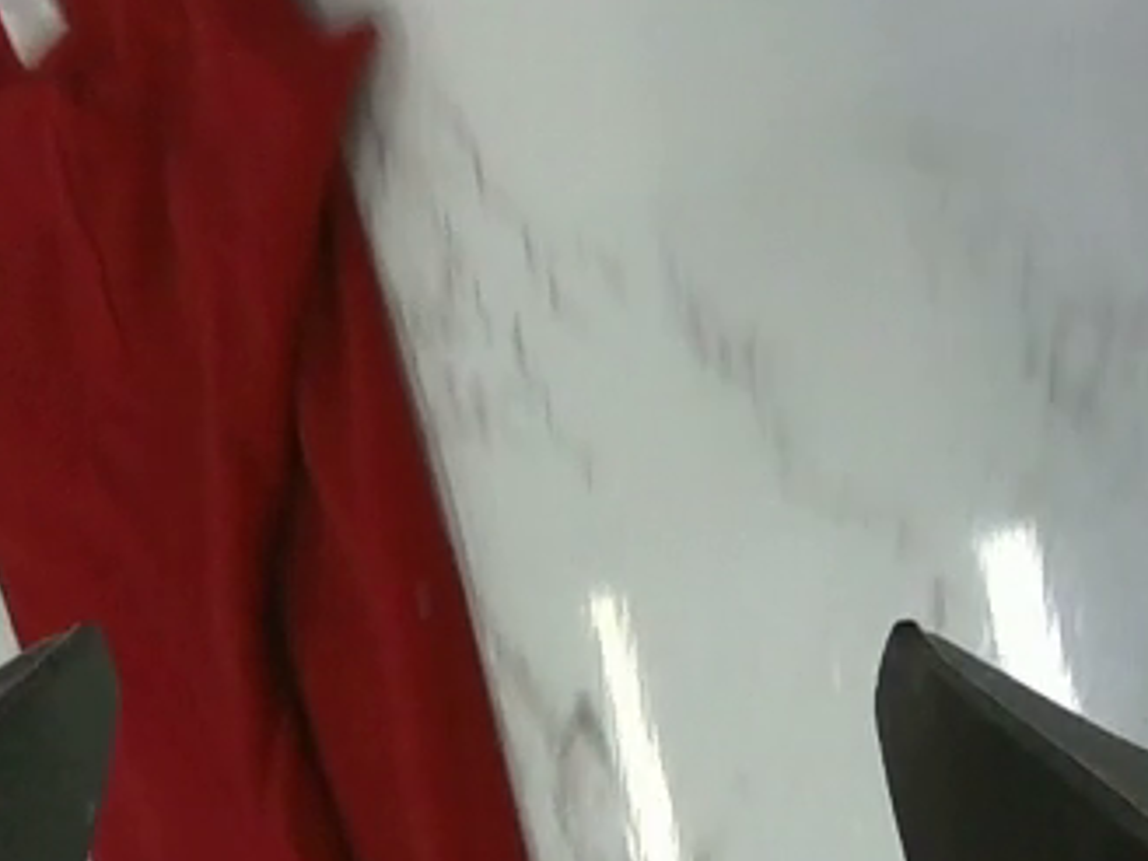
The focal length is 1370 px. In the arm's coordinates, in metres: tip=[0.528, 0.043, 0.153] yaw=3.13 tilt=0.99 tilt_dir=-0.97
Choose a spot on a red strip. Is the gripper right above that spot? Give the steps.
Red strip: pixel (204, 439)
Spot straight below the gripper: (989, 523)
Gap right in the image ≈ -0.207 m
Gap up in the image ≈ 0.007 m
Image right, in the arm's axes = (cos(yaw), sin(yaw)) = (cos(3.13), sin(3.13)) = (-1.000, 0.012)
Image up, in the arm's axes = (-sin(yaw), cos(yaw)) = (-0.012, -1.000)
Move = gap right * image right + gap up * image up = -0.207 * (-1.000, 0.012) + 0.007 * (-0.012, -1.000) = (0.207, -0.009) m
Target = tip + move = (0.528, 0.043) + (0.207, -0.009) = (0.735, 0.034) m
Distance to move = sqrt(0.207^2 + (-0.009)^2) = 0.207 m
Lined up (within 0.02 m)? 0.207 >= 0.02, so no
